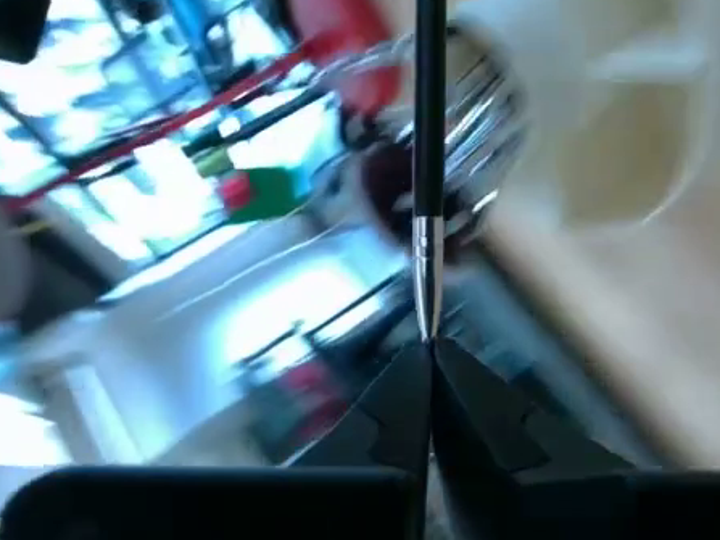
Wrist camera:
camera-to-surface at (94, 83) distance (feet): 10.6
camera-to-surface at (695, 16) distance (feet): 0.4
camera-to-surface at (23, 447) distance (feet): 11.1
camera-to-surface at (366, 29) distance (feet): 1.5
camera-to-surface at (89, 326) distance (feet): 12.7
